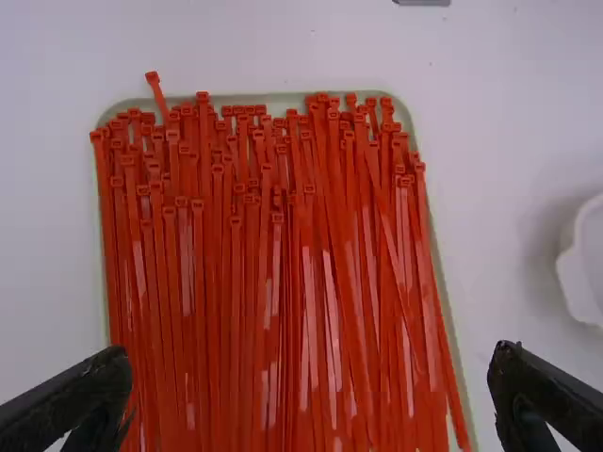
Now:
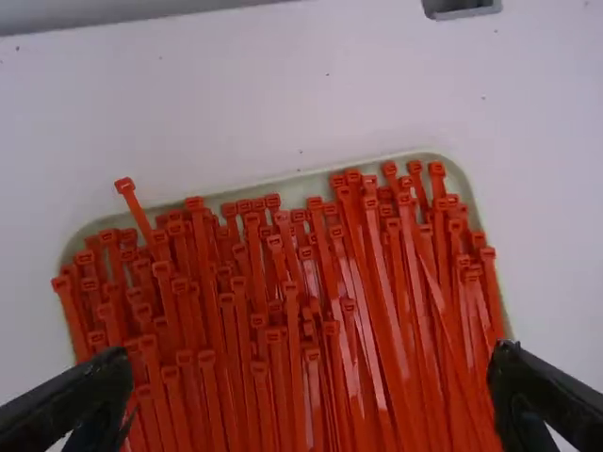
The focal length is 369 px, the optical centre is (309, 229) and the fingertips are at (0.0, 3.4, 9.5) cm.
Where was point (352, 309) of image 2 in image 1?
[312, 190]
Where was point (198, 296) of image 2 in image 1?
[196, 162]
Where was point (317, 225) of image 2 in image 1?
[292, 130]
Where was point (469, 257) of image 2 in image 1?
[405, 166]
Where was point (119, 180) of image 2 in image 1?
[148, 72]
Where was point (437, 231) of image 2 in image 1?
[383, 147]
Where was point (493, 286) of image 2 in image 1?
[422, 193]
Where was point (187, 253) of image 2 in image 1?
[192, 131]
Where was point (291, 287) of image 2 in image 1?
[267, 168]
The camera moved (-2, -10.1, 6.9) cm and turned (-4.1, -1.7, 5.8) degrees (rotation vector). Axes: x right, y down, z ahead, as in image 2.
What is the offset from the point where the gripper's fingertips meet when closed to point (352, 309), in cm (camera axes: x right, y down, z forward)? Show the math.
Same point in image 1: (312, 190)
Lens distortion: small
Without the rotation = (312, 190) rotated by (4.1, 1.7, -5.8) degrees = (318, 162)
Parallax in y = 162 - 309 = -147 px
Pixels from centre = 162 - 229 = -67 px
Depth = (focal length · move down - pixels from centre · move ahead) / parallax = (369 · (-10.1) - (-67) · 6.9) / (-147) = (-3726.9 - (-462.3)) / (-147) = -3264.6 / (-147) = 22.2 cm
Right of the camera = (x - centre x) · depth / focal length = (352 - 309) · 22.2 / 369 = 2.6 cm
Down from the camera = (y - centre y) · depth / focal length = (309 - 229) · 22.2 / 369 = 4.8 cm
Offset = (right, down, depth) - fingertips = (2.6, 4.8, 22.2) - (0.0, 3.4, 9.5) = (2.6, 1.4, 12.7) cm
If I closed now, would that point be between the fingertips? no
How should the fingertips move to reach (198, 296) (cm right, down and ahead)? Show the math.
Same point in image 1: (196, 162)
Lens distortion: small
Without the rotation = (196, 162) rotated by (4.1, 1.7, -5.8) degrees = (199, 146)
Parallax in y = 146 - 296 = -150 px
Pixels from centre = 146 - 229 = -83 px
Depth = (focal length · move down - pixels from centre · move ahead) / parallax = (369 · (-10.1) - (-83) · 6.9) / (-150) = (-3726.9 - (-572.7)) / (-150) = -3154.2 / (-150) = 21.0 cm
Right of the camera = (x - centre x) · depth / focal length = (198 - 309) · 21.0 / 369 = -6.3 cm
Down from the camera = (y - centre y) · depth / focal length = (296 - 229) · 21.0 / 369 = 3.8 cm
Offset = (right, down, depth) - fingertips = (-6.3, 3.8, 21.0) - (0.0, 3.4, 9.5) = (-6.3, 0.4, 11.5) cm
If I closed now, would that point be between the fingertips? no
